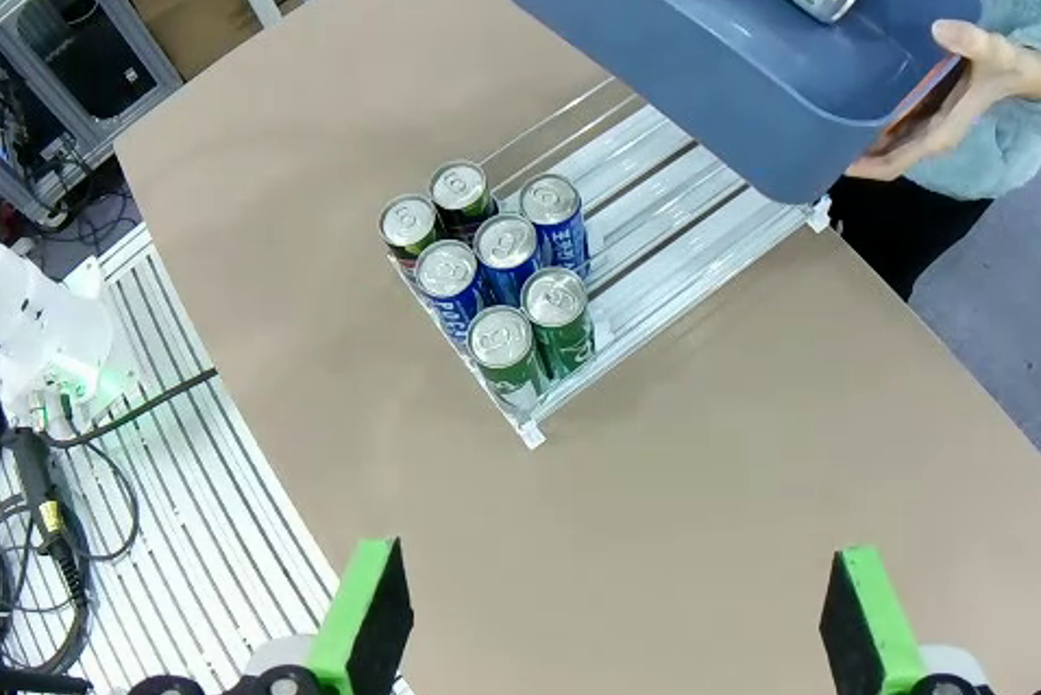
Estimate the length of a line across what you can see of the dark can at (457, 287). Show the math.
Physical span: about 4.6 cm
Edge pixels: (431, 303), (480, 274)
Span in the image = sqrt((480 - 431)^2 + (303 - 274)^2) = 57 px
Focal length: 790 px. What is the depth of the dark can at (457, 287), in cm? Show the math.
Distance = focal length * physical span / span in the image = 790 * 4.6 / 57 = 63.8 cm
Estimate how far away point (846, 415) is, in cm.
71.0
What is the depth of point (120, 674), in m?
0.768
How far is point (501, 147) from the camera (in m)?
0.834
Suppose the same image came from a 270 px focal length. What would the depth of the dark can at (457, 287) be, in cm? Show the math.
Distance = focal length * physical span / span in the image = 270 * 4.6 / 57 = 21.8 cm
